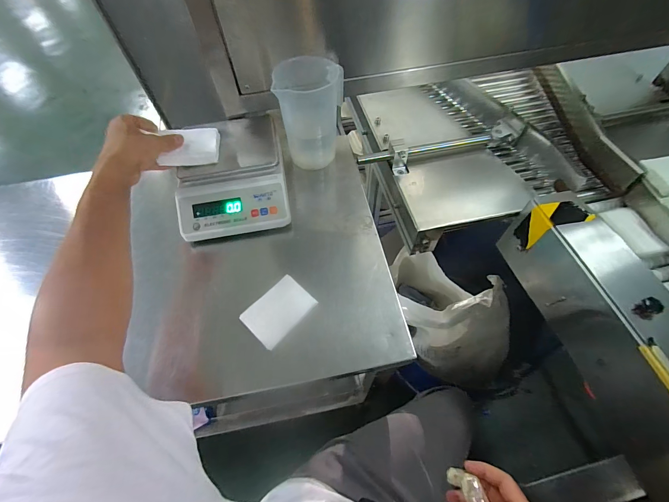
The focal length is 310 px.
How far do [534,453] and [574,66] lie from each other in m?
1.240

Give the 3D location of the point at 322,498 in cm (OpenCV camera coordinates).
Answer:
(-1.9, 39.1, 48.7)

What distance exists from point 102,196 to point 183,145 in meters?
0.187

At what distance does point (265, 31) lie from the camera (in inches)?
20.35

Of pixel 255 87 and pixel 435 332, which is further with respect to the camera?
pixel 435 332

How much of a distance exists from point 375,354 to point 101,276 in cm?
35.9

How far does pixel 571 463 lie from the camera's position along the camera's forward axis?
1.013 metres

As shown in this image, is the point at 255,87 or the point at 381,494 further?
the point at 255,87

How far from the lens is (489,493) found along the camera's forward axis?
410 mm

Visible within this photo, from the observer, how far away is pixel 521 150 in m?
0.703

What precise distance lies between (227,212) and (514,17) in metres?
0.958

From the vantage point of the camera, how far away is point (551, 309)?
566 mm

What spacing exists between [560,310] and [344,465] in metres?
0.469

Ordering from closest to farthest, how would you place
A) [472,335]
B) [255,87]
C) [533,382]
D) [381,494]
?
1. [381,494]
2. [255,87]
3. [472,335]
4. [533,382]

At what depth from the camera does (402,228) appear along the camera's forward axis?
665 mm

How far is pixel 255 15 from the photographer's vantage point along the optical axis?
0.497 metres

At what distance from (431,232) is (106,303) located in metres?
0.524

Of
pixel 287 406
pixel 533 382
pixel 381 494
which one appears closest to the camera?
pixel 381 494

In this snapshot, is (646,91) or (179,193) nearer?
(179,193)

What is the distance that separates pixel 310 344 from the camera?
1.555 feet

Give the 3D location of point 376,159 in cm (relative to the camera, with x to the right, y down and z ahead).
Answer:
(9.1, -19.7, 66.6)

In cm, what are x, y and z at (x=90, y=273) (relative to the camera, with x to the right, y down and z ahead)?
(-26.9, 2.4, 34.0)

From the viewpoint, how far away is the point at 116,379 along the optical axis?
0.280 m
